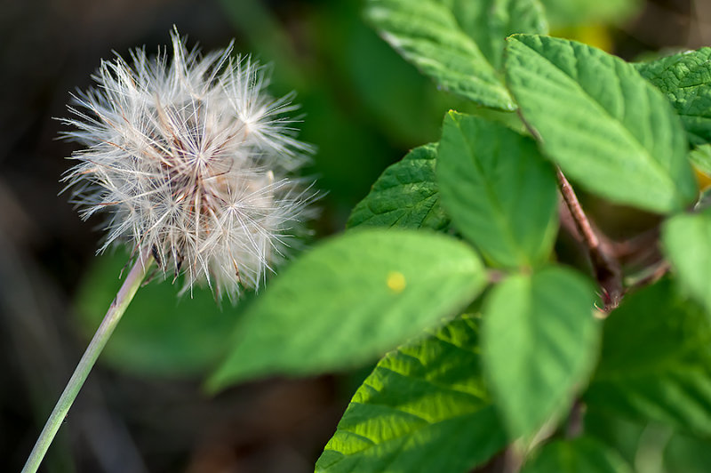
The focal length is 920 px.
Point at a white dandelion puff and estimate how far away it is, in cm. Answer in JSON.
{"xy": [191, 164], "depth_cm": 13.6}
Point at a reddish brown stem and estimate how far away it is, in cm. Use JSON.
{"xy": [595, 249], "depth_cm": 12.6}
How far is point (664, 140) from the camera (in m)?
0.102
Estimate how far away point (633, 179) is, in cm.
9.9
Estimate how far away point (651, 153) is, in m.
0.102
